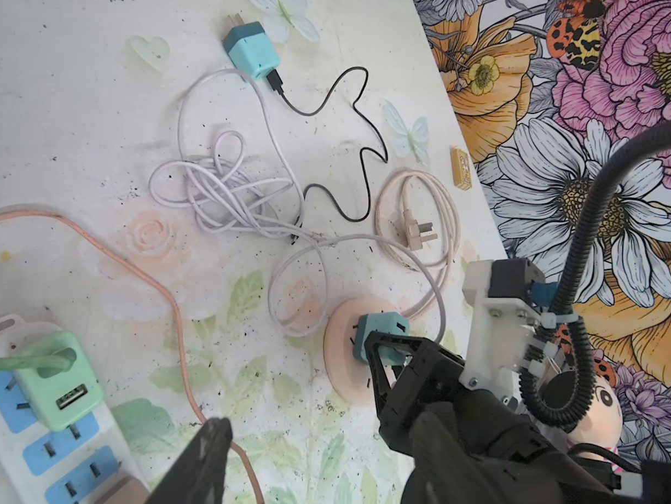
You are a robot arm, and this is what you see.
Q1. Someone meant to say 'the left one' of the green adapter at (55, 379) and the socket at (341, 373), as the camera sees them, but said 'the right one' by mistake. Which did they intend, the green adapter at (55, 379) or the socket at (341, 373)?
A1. the green adapter

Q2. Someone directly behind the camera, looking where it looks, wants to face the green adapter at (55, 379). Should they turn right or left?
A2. left

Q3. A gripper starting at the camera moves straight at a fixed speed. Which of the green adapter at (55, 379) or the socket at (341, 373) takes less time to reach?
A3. the green adapter

